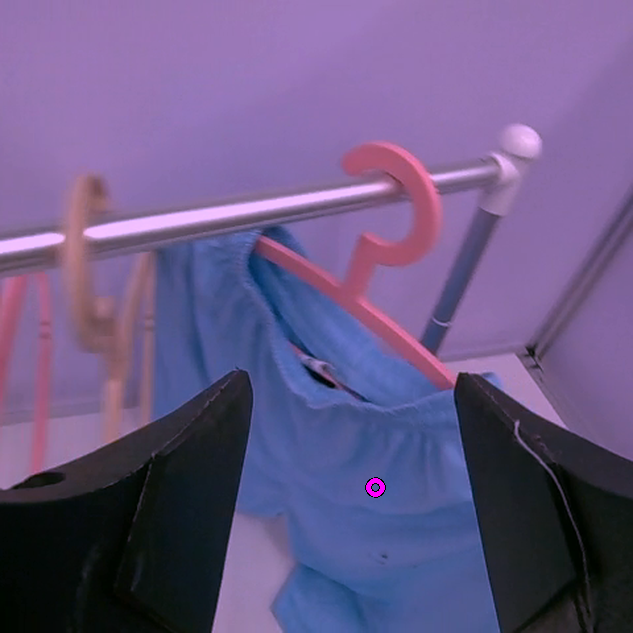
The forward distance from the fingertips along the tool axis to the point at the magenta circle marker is 0.089 meters.
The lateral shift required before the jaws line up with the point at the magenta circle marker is 0.011 meters to the right.
